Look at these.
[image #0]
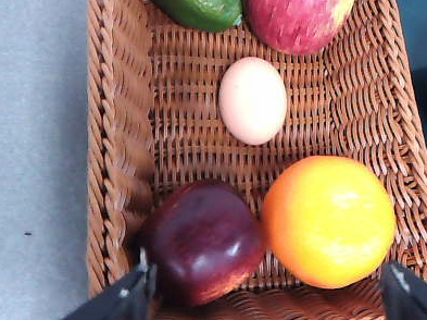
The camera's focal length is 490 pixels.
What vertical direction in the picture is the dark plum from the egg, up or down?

down

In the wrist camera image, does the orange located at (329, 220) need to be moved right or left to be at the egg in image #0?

left

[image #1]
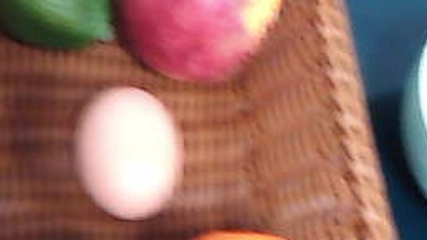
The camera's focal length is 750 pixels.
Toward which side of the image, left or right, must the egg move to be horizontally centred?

right

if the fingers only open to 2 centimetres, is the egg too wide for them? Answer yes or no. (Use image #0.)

Yes.

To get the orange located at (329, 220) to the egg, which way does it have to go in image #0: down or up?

up

